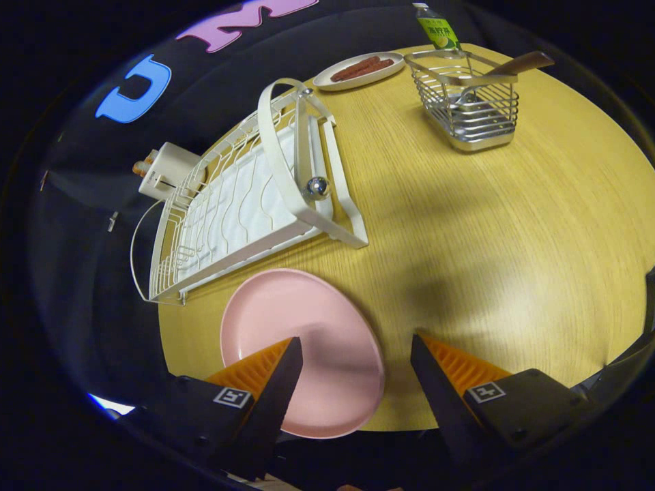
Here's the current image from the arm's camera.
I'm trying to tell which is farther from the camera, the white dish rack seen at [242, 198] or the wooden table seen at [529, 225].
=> the white dish rack
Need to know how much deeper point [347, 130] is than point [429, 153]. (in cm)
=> 8.2 cm
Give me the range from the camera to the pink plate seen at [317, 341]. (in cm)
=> 18.1 cm
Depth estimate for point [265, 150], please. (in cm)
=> 11.6 cm
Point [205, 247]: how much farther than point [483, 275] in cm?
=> 22.4 cm
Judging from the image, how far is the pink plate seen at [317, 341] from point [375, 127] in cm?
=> 28.1 cm
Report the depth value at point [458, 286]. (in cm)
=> 13.7 cm
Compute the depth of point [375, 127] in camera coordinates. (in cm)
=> 23.9 cm
